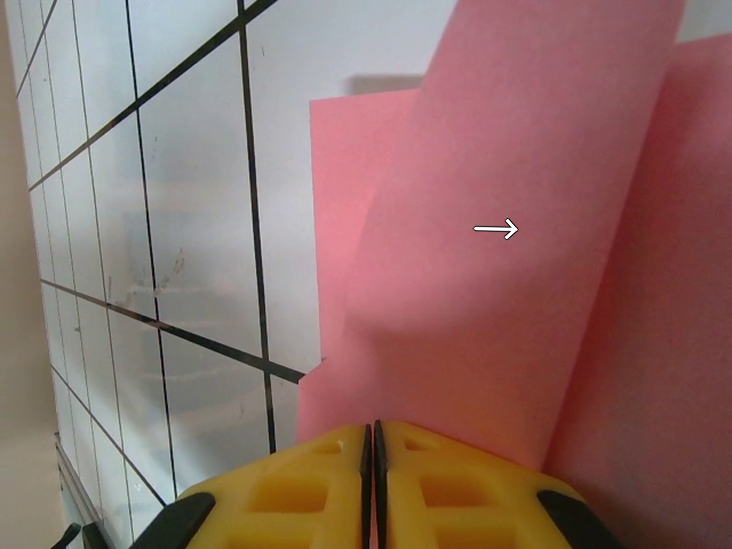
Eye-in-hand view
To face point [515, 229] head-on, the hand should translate 0.8 in to the right and 1.9 in up.
